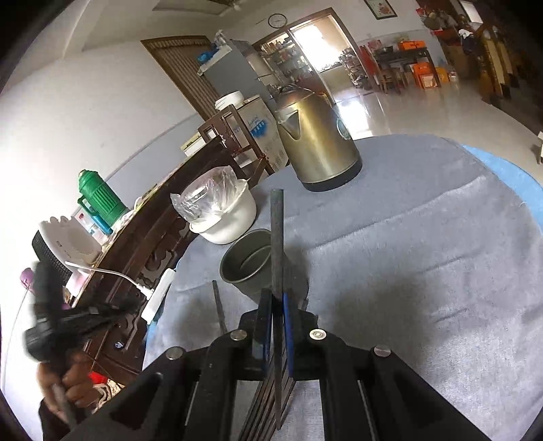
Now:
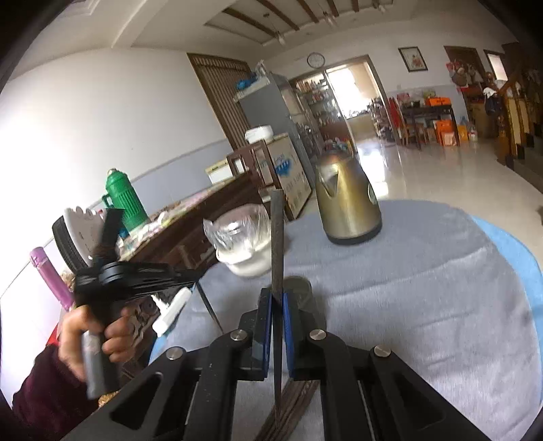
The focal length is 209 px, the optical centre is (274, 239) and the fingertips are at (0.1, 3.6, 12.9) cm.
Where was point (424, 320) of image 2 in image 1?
[424, 265]
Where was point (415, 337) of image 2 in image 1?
[415, 287]
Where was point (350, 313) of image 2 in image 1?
[334, 265]
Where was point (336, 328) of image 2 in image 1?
[319, 285]
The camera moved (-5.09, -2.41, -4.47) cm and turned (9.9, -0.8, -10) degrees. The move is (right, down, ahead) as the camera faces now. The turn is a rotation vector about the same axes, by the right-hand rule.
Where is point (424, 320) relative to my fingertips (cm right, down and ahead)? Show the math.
Match in image 1: (424, 265)
Lens distortion: too large to triangulate
Estimated depth: about 24.1 cm
Right of the camera: about 23.0 cm
Down from the camera: about 12.4 cm
Offset = (right, down, depth) - fingertips = (23.0, 12.4, 24.1) - (0.1, 3.6, 12.9) = (22.9, 8.8, 11.2) cm
Between the fingers? no
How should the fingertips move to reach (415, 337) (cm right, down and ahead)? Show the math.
Match in image 1: (415, 287)
Lens distortion: too large to triangulate
Estimated depth: about 22.9 cm
Right of the camera: about 20.5 cm
Down from the camera: about 14.3 cm
Offset = (right, down, depth) - fingertips = (20.5, 14.3, 22.9) - (0.1, 3.6, 12.9) = (20.4, 10.7, 10.0) cm
Between the fingers? no
